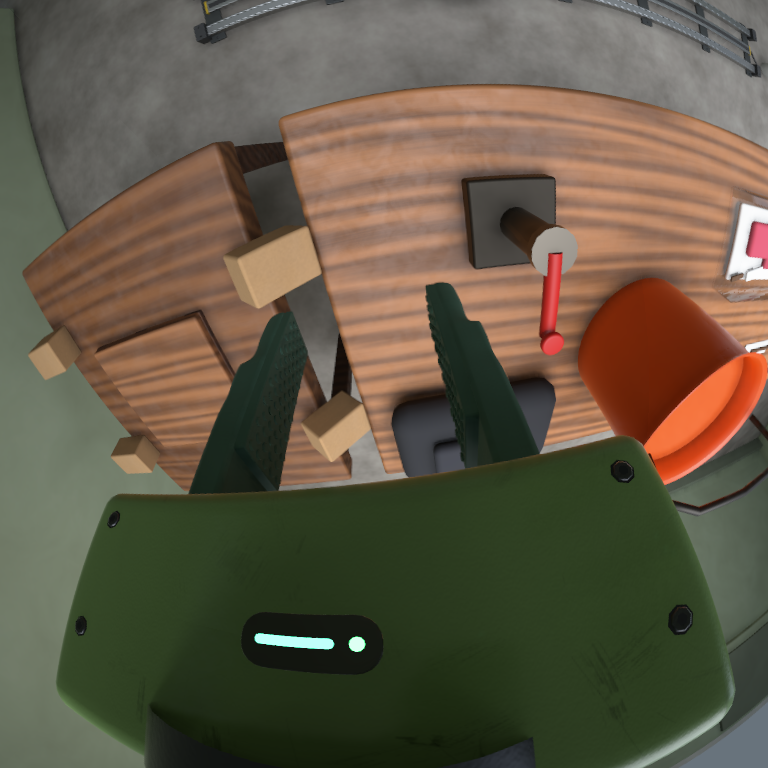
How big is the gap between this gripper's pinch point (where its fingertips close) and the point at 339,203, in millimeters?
419

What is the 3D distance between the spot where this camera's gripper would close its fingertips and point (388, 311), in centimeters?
47.6

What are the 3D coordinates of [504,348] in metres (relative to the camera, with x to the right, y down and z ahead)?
(0.251, -0.074, 0.671)

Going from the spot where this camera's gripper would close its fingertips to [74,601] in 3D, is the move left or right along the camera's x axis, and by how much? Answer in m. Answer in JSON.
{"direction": "left", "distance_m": 0.051}

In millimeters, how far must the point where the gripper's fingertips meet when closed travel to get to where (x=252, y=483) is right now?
87

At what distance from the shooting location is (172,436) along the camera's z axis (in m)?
0.78

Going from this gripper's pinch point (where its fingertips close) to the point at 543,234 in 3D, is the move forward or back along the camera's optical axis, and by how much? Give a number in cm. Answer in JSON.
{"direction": "forward", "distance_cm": 20.2}

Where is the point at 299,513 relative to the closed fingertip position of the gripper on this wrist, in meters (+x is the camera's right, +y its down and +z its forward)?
(-0.004, 0.052, -0.095)

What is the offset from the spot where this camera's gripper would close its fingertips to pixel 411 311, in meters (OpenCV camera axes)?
(0.059, -0.101, 0.467)

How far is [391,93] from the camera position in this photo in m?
0.36

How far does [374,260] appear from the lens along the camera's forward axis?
541 millimetres

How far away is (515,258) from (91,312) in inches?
34.60

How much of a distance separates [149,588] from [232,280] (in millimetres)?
600

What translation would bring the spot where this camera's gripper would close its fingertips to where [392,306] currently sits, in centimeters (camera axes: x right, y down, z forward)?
(2.4, -10.8, 45.8)

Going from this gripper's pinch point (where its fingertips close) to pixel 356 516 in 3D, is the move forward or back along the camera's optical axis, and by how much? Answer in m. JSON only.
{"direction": "back", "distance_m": 0.096}

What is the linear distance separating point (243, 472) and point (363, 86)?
1248 millimetres

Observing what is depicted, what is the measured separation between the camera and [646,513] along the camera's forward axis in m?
0.04

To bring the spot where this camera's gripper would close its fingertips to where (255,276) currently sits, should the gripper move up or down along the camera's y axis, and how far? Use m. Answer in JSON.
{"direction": "up", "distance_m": 0.128}

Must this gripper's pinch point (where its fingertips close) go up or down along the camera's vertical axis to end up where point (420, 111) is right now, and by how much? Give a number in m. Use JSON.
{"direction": "up", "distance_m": 0.365}

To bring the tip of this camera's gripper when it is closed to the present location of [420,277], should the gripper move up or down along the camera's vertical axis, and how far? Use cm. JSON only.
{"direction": "up", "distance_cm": 15.3}
